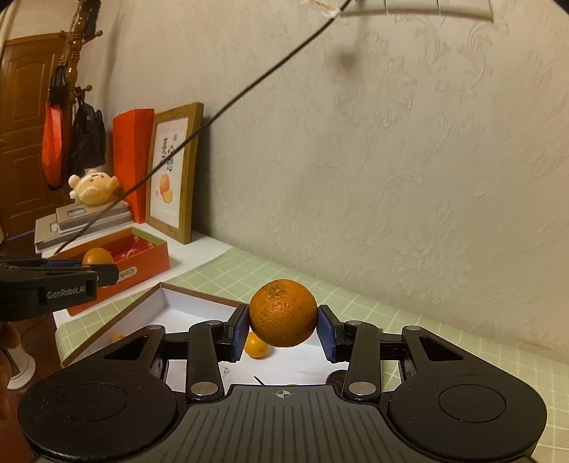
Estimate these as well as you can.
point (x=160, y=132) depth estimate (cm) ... 68.7
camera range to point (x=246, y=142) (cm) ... 55.5
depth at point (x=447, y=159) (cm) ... 33.0
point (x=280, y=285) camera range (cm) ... 13.9
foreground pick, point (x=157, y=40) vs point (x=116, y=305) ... point (x=116, y=305)
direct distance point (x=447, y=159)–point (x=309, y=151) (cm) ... 23.9
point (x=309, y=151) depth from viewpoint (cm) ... 47.0
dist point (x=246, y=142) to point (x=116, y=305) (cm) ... 41.3
